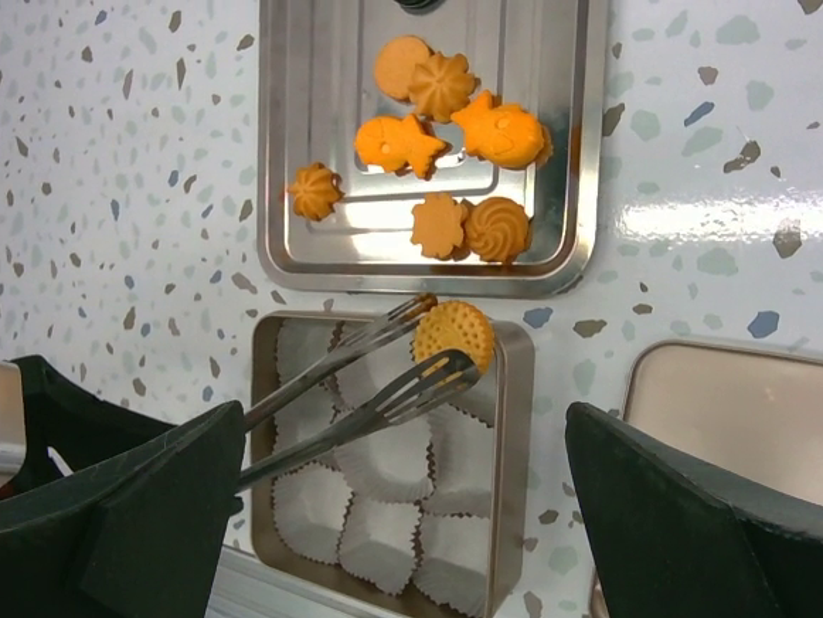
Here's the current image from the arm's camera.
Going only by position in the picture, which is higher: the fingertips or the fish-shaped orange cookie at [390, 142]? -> The fish-shaped orange cookie at [390, 142]
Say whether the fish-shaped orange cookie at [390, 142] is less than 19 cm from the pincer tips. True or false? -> False
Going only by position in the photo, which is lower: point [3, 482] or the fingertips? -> Point [3, 482]
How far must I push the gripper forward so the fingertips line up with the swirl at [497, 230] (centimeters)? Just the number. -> 19.3
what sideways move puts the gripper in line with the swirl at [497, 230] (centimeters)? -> 5.5 right
